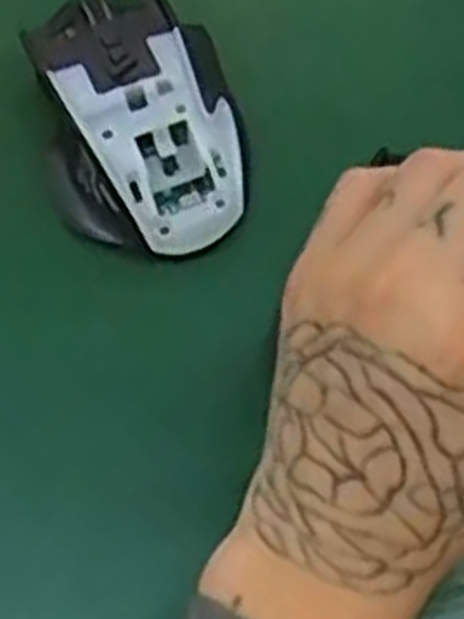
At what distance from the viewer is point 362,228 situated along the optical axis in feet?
0.970

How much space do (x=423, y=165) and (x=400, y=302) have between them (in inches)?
1.81

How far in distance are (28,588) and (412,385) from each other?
0.169m

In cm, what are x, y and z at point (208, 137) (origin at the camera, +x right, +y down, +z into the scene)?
(-0.9, -6.3, 41.4)

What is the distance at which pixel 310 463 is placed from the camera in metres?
0.295

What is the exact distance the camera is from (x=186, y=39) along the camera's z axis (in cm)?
42.0

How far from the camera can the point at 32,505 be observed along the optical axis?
390 mm

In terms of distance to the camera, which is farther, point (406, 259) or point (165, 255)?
point (165, 255)

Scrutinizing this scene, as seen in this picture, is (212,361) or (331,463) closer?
(331,463)

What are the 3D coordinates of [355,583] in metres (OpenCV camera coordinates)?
(0.031, 0.068, 0.289)

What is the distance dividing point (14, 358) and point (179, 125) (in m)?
0.101

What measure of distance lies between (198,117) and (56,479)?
136 mm

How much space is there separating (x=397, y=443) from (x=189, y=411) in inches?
5.25

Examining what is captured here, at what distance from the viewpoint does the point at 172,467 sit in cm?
39.3

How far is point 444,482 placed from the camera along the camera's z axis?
0.277 m

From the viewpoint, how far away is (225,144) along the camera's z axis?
0.420 metres

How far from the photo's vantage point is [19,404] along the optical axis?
0.401 m

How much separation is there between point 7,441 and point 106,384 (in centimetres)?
3.8

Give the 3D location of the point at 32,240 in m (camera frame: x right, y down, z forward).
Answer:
(-0.073, -0.026, 0.421)

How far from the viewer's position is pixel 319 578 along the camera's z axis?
0.954ft
